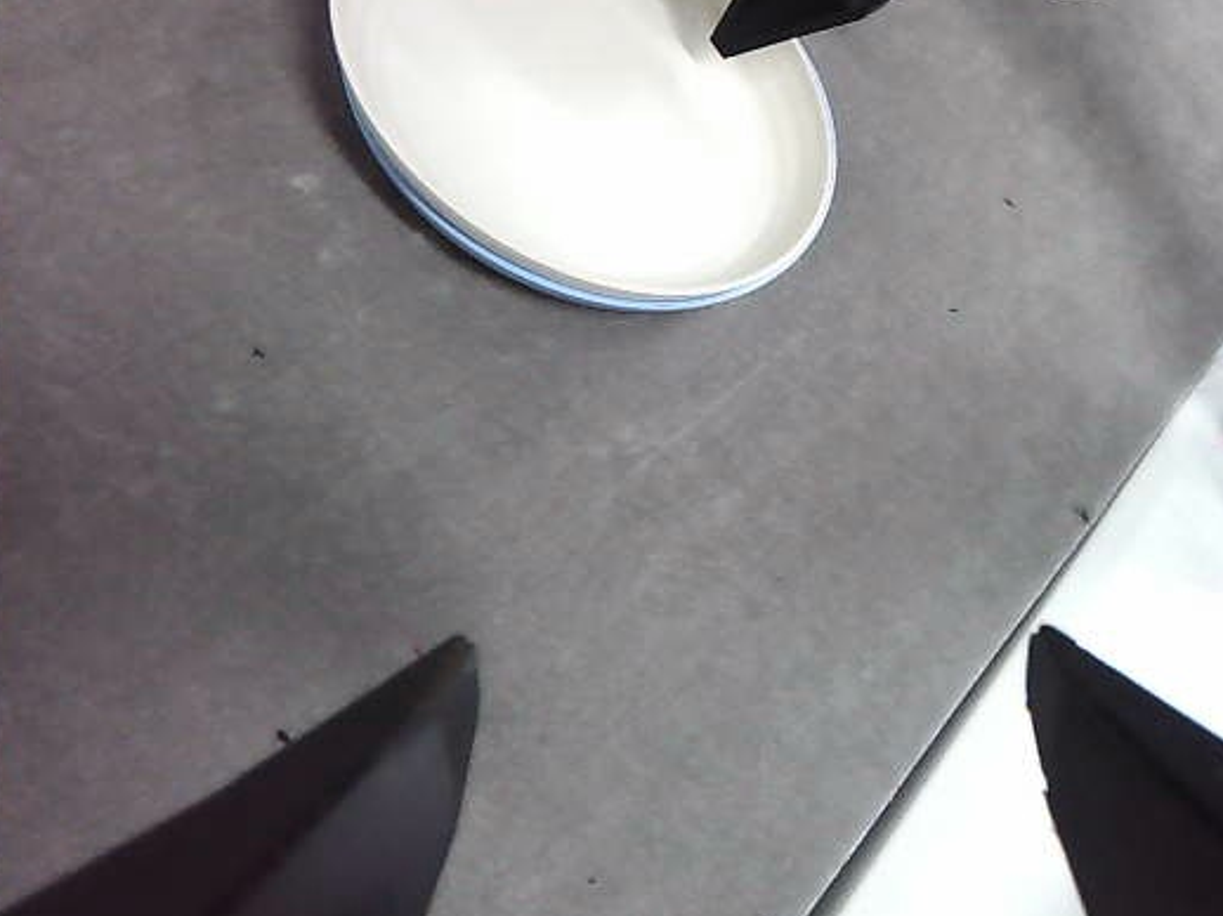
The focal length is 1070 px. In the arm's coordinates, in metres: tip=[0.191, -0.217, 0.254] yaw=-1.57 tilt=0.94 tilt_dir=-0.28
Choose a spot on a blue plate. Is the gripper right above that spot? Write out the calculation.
Blue plate: pixel (492, 258)
Spot straight below the gripper: (478, 895)
Gap right in the picture ≈ -0.025 m
Gap up in the picture ≈ 0.204 m
Picture right, in the arm's axes = (cos(yaw), sin(yaw)) = (cos(-1.57), sin(-1.57)) = (0.001, -1.000)
Picture up, in the arm's axes = (-sin(yaw), cos(yaw)) = (1.000, 0.001)
Move = gap right · picture right + gap up · picture up = -0.025 · (0.001, -1.000) + 0.204 · (1.000, 0.001) = (0.204, 0.025) m
New position = tip + move = (0.191, -0.217) + (0.204, 0.025) = (0.395, -0.192) m
Length of the move = √(0.204² + 0.025²) = 0.206 m
Lined up (within 0.02 m)? 0.206 ≥ 0.02, so no
